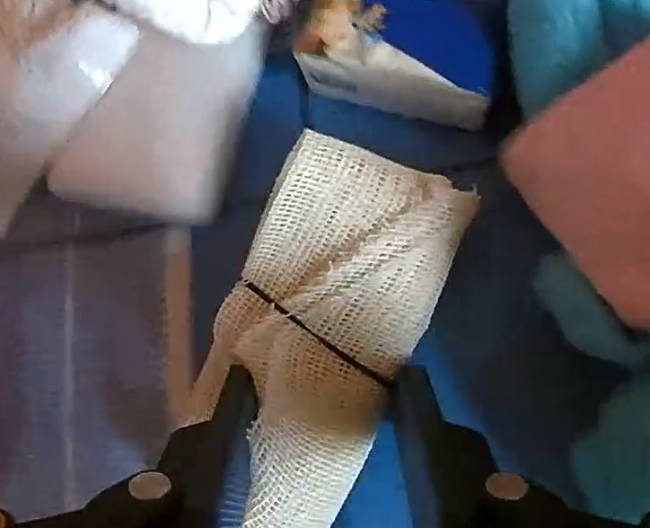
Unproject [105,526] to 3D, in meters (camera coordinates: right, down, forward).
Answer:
(-0.029, 0.036, 0.064)

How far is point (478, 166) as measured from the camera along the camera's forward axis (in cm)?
13.7

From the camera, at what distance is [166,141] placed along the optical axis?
144mm

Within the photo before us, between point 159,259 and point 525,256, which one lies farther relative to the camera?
point 159,259

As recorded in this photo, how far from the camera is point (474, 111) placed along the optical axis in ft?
0.416

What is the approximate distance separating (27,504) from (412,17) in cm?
17.8

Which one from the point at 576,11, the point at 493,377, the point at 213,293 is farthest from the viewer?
the point at 213,293

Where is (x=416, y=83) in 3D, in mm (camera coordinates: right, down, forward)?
(22, -43, 124)

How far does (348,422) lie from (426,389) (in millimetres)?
17

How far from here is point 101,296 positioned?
15.3 centimetres

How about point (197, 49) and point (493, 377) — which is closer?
point (493, 377)

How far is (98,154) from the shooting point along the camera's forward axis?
148 mm

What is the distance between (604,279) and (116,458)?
0.429 feet

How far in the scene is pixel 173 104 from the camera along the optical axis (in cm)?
14.6

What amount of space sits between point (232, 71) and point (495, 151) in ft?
0.246

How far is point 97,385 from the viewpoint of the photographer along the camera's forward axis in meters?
0.147

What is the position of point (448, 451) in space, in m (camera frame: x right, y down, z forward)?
(0.020, 0.030, 0.084)

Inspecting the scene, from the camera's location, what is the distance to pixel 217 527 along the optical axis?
0.070 meters

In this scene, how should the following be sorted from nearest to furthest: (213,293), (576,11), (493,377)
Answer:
(576,11) < (493,377) < (213,293)

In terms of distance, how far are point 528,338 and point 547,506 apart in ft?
0.194

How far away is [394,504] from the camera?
0.122 m
